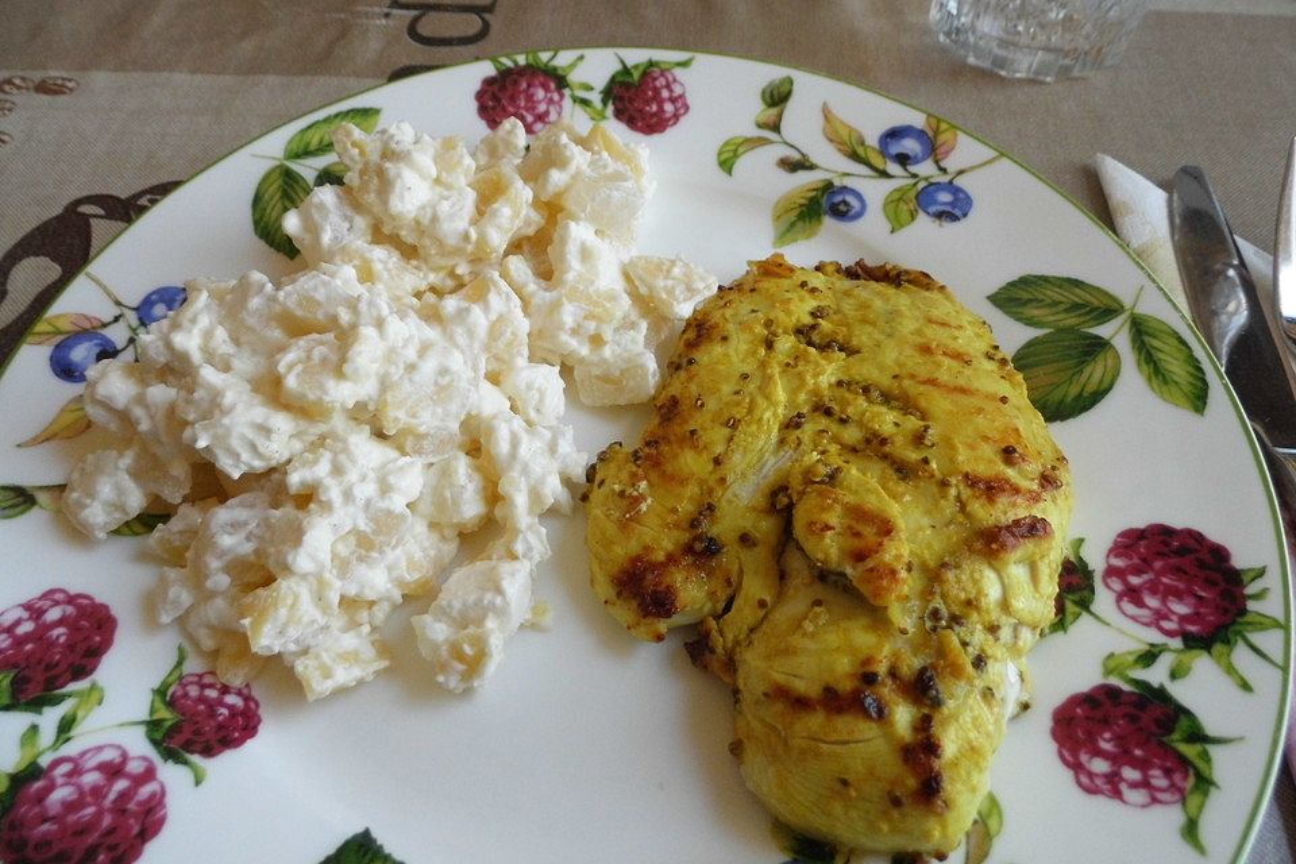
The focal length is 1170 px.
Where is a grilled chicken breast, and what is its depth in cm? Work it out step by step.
Position in the image: (843, 543)
Edges: (778, 255), (899, 851)
Size in pixels = √((899 - 778)² + (851 - 255)²) = 608 px
Physical size ≈ 12.5 cm
Depth = focal length · physical size / size in pixels = 1170 · 12.5 / 608 = 24.1 cm
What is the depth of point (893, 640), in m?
0.222
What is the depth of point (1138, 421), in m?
0.271
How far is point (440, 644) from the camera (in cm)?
24.4
